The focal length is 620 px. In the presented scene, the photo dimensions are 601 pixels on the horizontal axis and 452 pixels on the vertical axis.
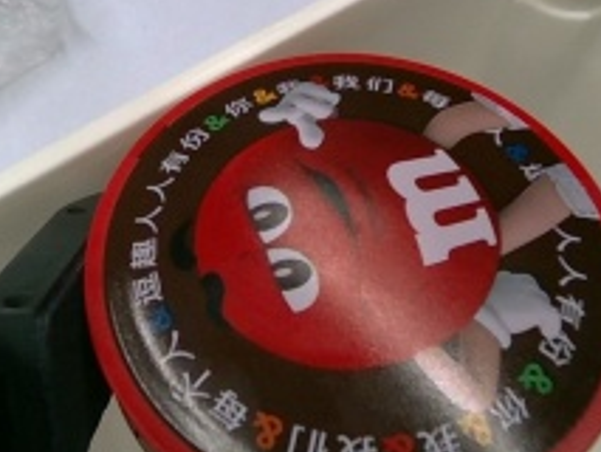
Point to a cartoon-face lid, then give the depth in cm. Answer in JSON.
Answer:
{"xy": [362, 286], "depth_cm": 6.0}

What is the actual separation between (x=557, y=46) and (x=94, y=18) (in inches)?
5.93

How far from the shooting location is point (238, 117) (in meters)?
0.073

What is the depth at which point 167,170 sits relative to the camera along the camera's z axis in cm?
6.9

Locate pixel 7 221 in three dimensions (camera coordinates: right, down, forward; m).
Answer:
(-0.044, -0.001, 0.091)

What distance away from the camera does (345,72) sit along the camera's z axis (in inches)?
3.02

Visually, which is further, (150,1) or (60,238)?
(150,1)

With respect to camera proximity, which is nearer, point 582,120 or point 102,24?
point 582,120

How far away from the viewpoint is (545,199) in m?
0.067

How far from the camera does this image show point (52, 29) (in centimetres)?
19.9

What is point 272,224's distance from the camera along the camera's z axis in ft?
0.210

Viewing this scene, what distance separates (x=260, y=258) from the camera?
0.062 m

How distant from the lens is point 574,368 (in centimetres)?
5.7

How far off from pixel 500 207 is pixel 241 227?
2.8 centimetres

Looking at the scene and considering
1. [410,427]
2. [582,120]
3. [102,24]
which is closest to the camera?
[410,427]

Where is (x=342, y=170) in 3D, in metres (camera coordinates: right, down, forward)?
(0.005, -0.006, 0.067)

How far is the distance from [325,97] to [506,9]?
0.086m

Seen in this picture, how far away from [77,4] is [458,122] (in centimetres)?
18.2
